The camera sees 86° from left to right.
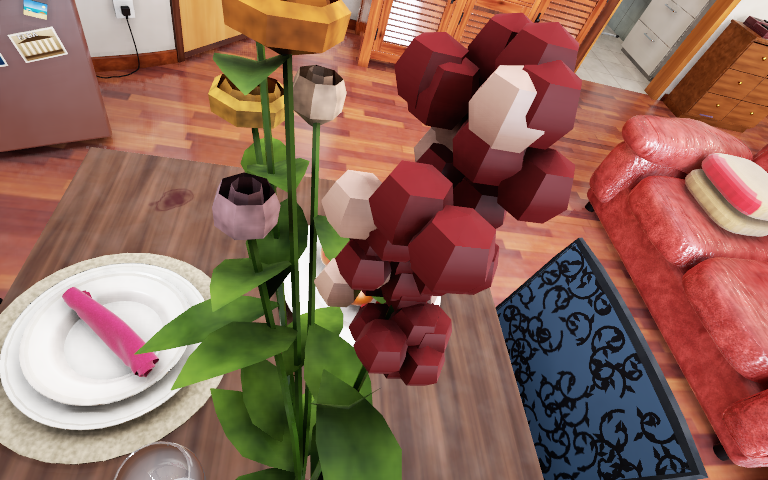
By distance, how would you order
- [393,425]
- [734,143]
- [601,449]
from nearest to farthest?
[393,425] < [601,449] < [734,143]

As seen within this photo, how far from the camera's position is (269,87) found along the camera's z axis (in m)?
0.286

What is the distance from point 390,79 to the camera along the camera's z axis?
2837 mm

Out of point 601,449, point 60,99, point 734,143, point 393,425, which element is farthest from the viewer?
point 734,143

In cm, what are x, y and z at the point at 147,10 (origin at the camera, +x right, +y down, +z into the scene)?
(-117.5, -114.0, 206.1)

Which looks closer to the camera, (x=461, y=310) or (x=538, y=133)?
(x=538, y=133)

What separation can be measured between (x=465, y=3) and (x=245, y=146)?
5.408ft

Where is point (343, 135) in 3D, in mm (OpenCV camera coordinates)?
(-225, -581, 2309)

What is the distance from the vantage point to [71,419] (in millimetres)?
530

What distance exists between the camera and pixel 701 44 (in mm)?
3474

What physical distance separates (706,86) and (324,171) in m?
3.457

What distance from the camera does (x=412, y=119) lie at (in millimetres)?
2592

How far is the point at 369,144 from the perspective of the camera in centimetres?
231.8

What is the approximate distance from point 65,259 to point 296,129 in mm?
1677

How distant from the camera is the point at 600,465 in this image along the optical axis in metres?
0.709

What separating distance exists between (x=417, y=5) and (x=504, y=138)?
112.26 inches

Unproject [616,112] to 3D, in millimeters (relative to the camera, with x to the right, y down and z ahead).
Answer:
(1940, -1064, 3463)

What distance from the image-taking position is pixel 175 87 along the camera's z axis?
219.6 cm

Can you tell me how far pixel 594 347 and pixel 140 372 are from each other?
0.756 m

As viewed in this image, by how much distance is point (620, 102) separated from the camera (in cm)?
361.9

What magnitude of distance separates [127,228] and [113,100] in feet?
5.455

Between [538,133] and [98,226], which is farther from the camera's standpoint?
[98,226]

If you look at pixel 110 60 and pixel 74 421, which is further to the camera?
pixel 110 60
